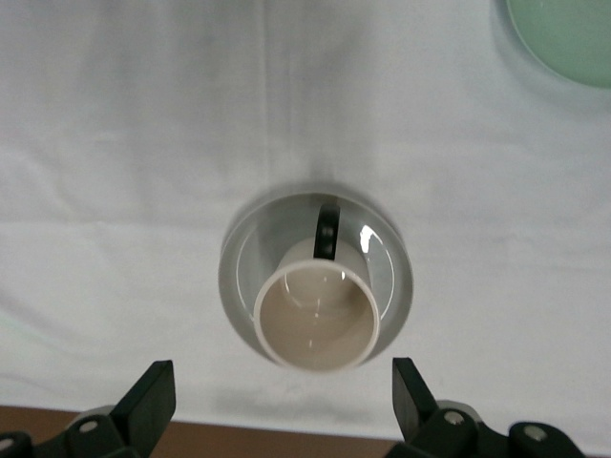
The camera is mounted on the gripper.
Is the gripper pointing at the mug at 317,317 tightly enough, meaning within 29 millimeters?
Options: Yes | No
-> No
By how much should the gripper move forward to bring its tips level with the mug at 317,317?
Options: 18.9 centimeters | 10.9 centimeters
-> 18.9 centimeters
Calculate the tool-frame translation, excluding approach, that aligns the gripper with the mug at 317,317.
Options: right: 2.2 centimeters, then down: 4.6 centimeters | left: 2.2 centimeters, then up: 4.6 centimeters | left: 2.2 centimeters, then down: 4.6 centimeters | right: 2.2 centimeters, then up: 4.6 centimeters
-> right: 2.2 centimeters, then down: 4.6 centimeters
